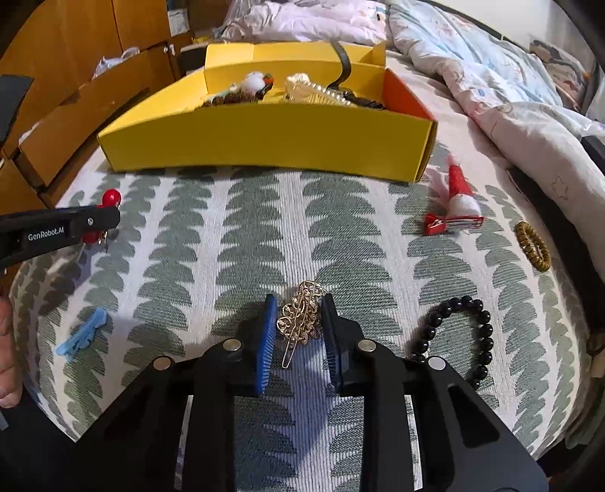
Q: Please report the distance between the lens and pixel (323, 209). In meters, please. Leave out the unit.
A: 0.160
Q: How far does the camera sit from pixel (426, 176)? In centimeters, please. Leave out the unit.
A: 17.6
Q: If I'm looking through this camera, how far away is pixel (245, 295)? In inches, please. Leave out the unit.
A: 5.4
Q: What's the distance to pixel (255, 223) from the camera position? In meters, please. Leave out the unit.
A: 0.165
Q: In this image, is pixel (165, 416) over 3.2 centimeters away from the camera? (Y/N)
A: Y
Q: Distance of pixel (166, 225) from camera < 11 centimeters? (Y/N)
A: N
